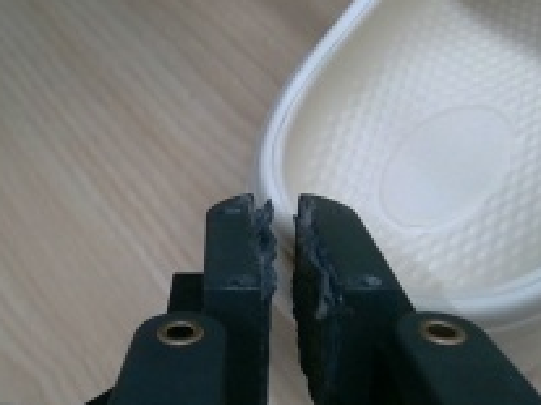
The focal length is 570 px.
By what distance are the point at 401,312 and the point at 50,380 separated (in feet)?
0.351

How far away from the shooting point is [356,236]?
0.089 metres

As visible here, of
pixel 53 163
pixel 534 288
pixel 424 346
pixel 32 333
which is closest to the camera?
pixel 424 346

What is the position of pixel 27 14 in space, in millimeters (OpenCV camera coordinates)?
(-102, -79, 232)

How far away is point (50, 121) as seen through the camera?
0.649 feet

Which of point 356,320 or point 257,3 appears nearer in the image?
point 356,320

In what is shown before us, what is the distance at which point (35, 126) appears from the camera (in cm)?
19.7

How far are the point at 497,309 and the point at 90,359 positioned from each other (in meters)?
0.103

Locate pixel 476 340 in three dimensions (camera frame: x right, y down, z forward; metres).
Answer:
(0.025, 0.017, 0.070)

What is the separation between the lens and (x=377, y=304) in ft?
0.252

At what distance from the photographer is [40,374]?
14.7 cm

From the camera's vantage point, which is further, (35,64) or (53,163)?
(35,64)

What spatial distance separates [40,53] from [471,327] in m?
0.200

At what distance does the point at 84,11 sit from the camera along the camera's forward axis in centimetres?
23.1

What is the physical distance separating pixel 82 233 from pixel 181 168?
0.123 ft

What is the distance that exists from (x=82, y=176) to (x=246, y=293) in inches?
4.81

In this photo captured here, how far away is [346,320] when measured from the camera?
7.7 centimetres

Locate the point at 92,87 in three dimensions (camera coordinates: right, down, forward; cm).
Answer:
(-6.6, -4.2, 20.6)

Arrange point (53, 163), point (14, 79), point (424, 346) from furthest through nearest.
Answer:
point (14, 79) → point (53, 163) → point (424, 346)

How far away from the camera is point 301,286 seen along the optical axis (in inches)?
3.64

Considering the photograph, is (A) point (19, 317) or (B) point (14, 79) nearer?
(A) point (19, 317)

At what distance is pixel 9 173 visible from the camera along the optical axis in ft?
0.609

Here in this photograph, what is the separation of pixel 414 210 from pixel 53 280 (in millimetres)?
103
